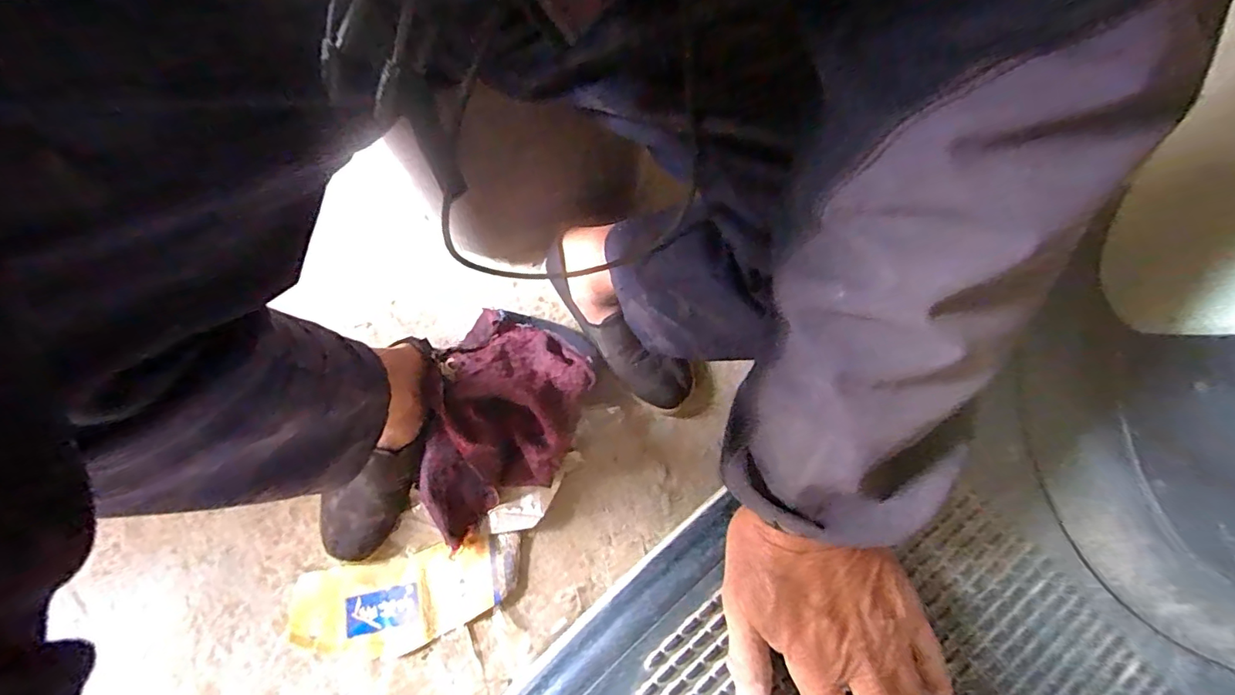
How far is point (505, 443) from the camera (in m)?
0.557
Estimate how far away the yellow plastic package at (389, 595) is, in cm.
57.0
